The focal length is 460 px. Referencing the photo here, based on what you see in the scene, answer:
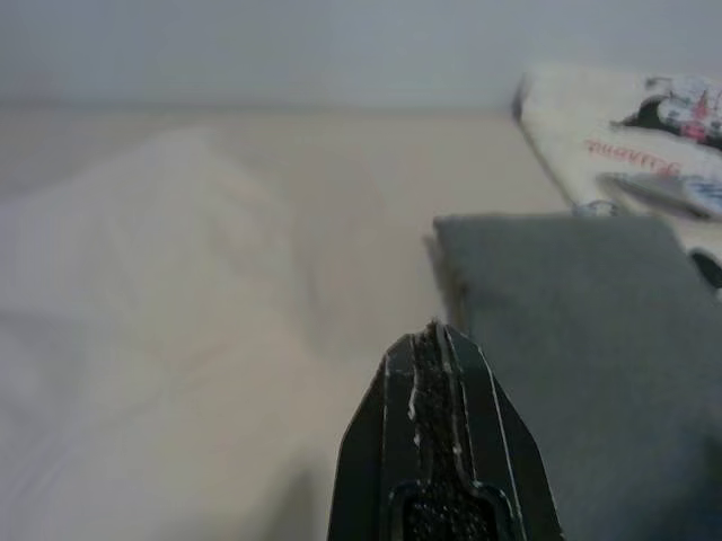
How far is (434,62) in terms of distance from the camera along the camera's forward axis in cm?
83.0

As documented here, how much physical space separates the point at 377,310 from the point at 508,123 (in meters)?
0.536

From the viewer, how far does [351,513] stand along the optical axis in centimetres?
6.3

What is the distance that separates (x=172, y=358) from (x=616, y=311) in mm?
361

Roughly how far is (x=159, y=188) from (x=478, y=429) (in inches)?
16.70

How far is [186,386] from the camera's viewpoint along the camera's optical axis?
283mm

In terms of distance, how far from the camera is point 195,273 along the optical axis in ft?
1.150

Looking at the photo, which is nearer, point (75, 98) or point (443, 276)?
point (443, 276)

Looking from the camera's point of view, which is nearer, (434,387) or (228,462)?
(434,387)

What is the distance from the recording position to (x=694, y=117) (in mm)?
812

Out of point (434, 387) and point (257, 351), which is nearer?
point (434, 387)

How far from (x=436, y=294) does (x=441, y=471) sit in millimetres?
488

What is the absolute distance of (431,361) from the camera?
87 millimetres

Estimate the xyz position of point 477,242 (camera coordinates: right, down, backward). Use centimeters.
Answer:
(12.6, -3.4, -50.8)

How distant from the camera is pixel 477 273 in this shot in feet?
1.570

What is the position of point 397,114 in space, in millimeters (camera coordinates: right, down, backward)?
(65, -303, -872)

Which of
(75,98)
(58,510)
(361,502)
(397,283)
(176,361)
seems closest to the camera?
(361,502)

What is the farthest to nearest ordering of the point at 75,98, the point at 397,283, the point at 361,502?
the point at 75,98
the point at 397,283
the point at 361,502

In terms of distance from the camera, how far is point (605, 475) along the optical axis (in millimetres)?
327

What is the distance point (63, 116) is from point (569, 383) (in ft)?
3.052

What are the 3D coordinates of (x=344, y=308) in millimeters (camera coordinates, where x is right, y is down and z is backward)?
(-21, 40, -528)

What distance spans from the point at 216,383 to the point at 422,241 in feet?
1.279

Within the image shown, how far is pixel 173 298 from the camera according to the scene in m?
0.330
